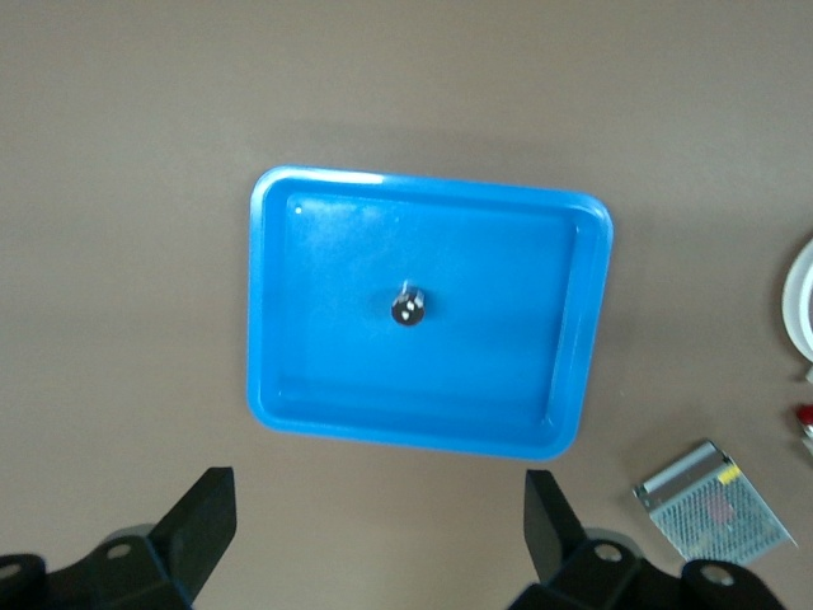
What left-right and up-down translation of the end effector aligns it with the blue tray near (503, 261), leaving depth alone?
[a] 10.1 centimetres right and 8.2 centimetres up
[b] 10.1 centimetres left and 8.2 centimetres up
[c] 10.1 centimetres right and 8.2 centimetres down
[d] 10.1 centimetres left and 8.2 centimetres down
Answer: [a]
